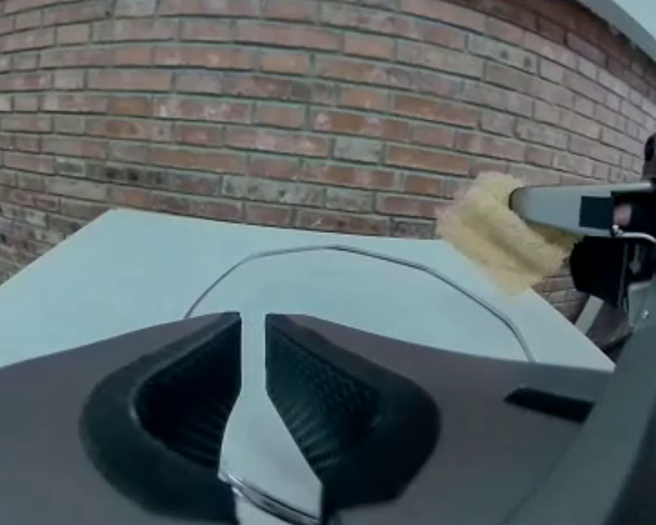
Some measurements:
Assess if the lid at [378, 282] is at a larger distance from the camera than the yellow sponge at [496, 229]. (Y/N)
Y
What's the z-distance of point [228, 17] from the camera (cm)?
38.2 cm or so.
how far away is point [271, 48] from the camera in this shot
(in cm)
Somewhere near 43.6 cm.
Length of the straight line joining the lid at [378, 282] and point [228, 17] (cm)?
It comes to 58.4 cm.
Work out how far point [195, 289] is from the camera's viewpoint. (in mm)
Roughly 322 mm.
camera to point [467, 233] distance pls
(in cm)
Roughly 22.5 cm from the viewpoint.
